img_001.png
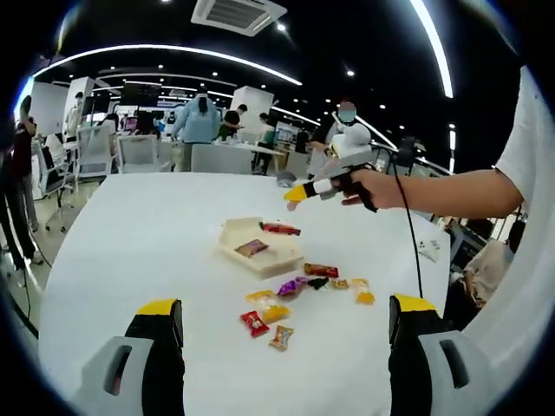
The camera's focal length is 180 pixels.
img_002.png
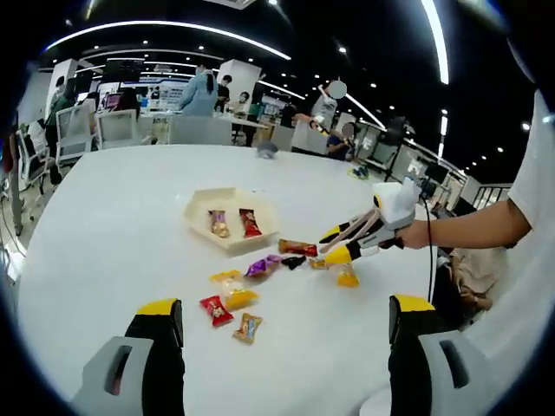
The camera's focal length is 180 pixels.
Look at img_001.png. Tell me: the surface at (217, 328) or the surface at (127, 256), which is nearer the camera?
surface at (217, 328)
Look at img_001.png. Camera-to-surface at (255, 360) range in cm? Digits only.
19.2
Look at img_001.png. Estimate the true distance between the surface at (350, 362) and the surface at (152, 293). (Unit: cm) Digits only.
34.4
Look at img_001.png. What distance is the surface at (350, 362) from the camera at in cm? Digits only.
20.0
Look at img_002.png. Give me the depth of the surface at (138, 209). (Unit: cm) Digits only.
32.4
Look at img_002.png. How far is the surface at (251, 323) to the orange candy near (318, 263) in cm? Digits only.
19.4
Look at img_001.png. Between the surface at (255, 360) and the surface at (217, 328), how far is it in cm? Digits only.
7.6
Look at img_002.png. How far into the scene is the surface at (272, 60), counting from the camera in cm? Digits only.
379.4
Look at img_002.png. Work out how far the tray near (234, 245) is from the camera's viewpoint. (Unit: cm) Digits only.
31.7
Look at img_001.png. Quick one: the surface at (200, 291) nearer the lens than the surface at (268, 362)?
No.
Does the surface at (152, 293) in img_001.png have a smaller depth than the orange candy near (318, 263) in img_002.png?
Yes.
